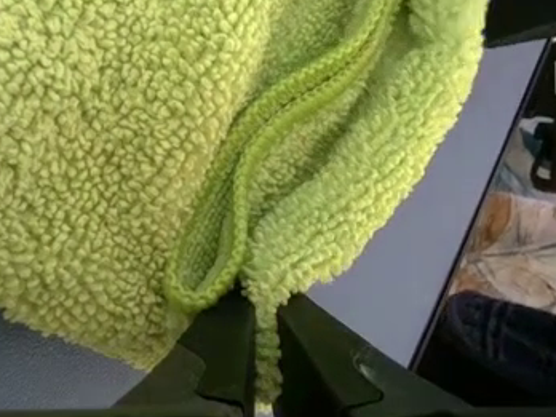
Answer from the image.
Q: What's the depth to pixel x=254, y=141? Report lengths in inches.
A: Roughly 4 inches.
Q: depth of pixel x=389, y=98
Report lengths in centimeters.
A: About 12 centimeters.
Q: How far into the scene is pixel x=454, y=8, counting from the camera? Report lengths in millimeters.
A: Estimated at 122 millimeters.
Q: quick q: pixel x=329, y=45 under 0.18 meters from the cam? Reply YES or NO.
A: YES
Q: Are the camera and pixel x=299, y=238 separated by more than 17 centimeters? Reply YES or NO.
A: NO
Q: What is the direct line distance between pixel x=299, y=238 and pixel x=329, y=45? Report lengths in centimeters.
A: It's about 5 centimeters.
